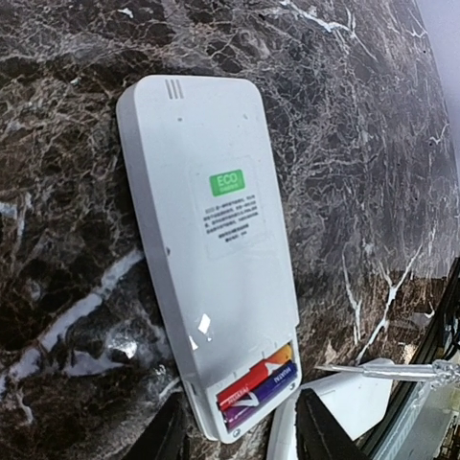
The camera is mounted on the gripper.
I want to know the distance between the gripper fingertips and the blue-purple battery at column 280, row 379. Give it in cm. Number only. 4.3
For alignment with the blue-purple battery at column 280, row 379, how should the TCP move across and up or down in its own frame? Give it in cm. right by 1.7, then down by 2.4
